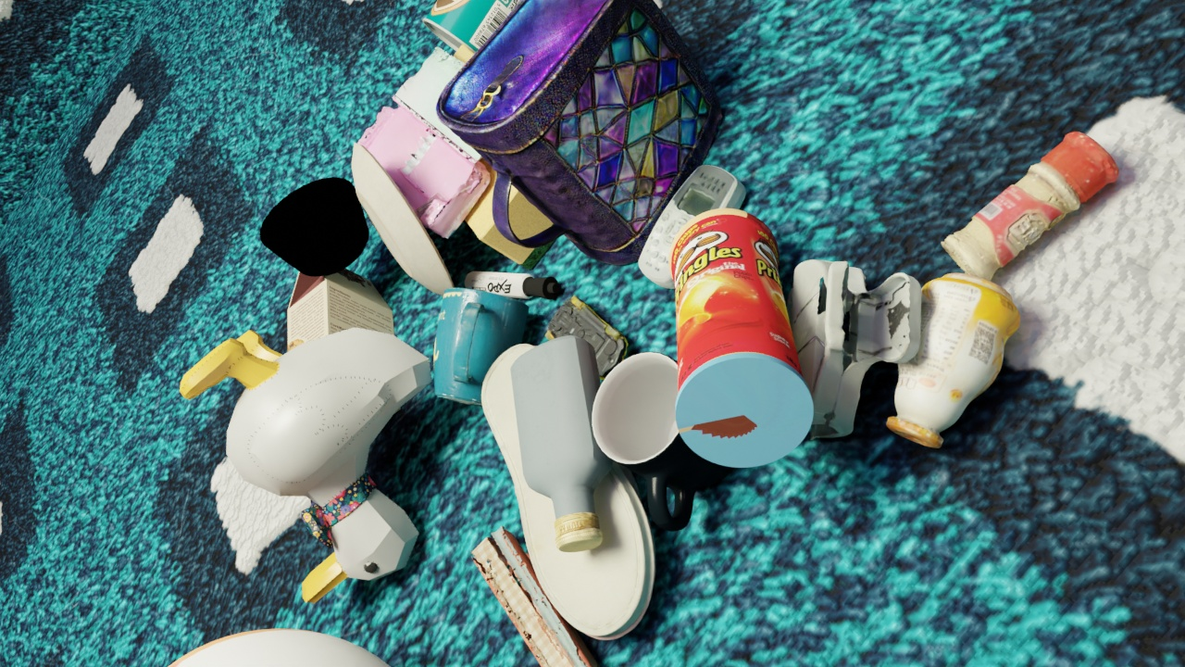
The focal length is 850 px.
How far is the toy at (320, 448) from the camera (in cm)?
80.2
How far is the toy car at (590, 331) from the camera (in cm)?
77.1
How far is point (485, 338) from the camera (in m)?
0.765
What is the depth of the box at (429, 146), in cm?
90.3
